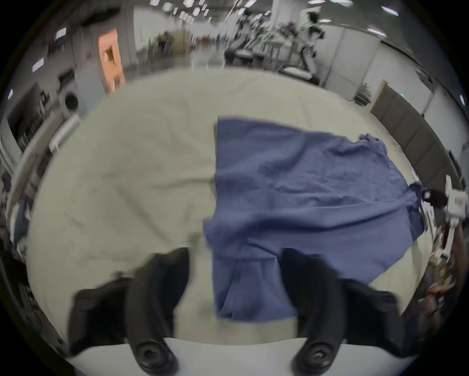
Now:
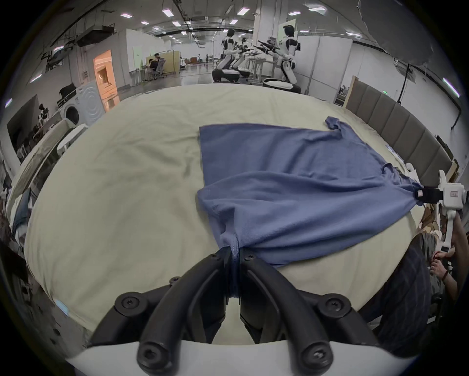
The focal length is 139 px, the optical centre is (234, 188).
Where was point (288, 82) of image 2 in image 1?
[307, 71]
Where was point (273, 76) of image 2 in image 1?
[290, 61]
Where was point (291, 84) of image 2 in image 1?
[310, 74]
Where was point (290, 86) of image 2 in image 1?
[308, 76]
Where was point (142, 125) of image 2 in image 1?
[125, 138]
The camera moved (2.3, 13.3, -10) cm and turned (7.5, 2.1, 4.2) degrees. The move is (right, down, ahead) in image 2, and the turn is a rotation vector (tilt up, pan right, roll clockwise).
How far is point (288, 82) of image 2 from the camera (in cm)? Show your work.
Same point in image 1: (307, 71)
Lens distortion: too large to triangulate
Estimated depth ≈ 204.5 cm
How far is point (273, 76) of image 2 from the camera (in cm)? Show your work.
Same point in image 1: (290, 61)
Lens distortion: too large to triangulate
Estimated depth ≈ 374.0 cm
